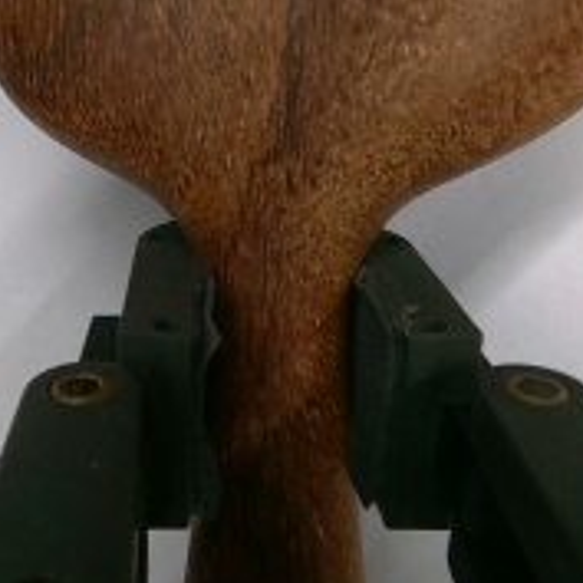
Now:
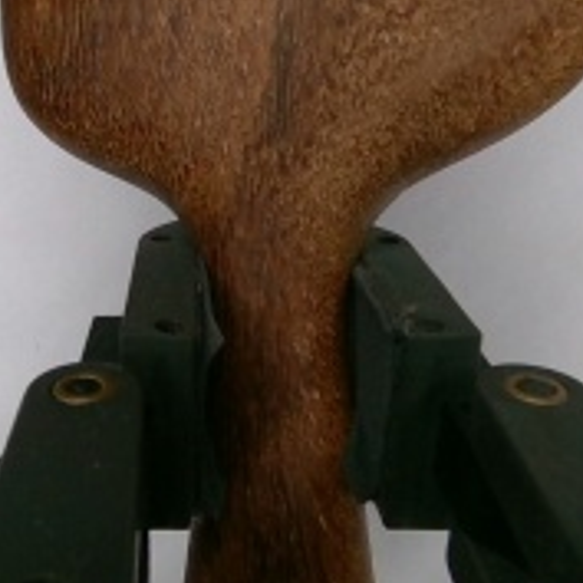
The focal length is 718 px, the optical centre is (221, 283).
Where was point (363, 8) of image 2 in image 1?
moved
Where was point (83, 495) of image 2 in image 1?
on the gripper
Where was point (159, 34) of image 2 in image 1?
moved
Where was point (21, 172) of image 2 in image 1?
out of view
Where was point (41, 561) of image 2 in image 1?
on the gripper
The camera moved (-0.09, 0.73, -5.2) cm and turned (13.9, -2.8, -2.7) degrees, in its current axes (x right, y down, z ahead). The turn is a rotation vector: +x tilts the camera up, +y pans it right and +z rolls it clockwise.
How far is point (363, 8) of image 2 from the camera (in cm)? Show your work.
Same point in image 1: it moved, so can't triangulate
Depth ≈ 9.3 cm
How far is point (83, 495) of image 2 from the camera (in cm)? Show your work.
Same point in image 1: it moves with the camera, so can't triangulate
Depth ≈ 6.0 cm
